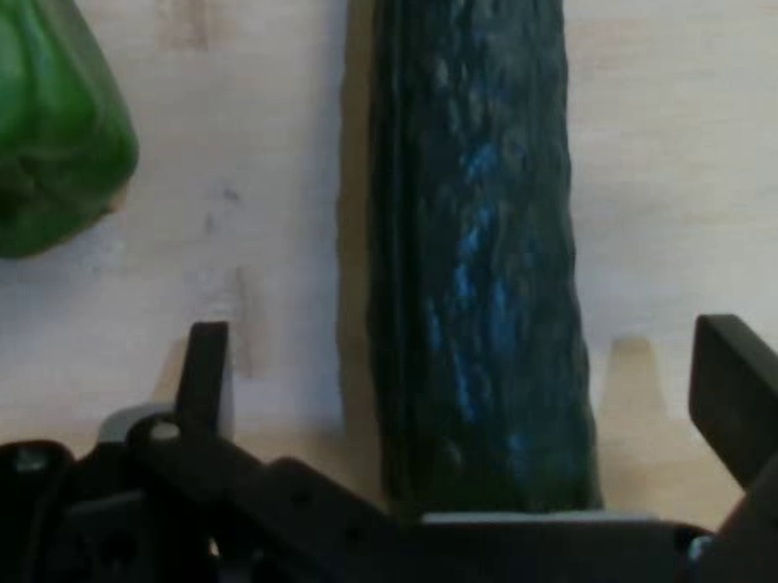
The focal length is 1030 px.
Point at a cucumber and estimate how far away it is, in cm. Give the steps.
Location: (477, 347)
Opposite edges: (371, 144), (567, 130)
Span in the image = √((567 − 371)² + (144 − 130)²) = 196 px
True span ≈ 3.6 cm
Depth = focal length × true span ÷ span in the image = 1030 × 3.6 ÷ 196 = 18.9 cm
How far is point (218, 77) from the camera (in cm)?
22.6
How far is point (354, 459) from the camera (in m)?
0.206
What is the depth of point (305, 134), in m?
0.223
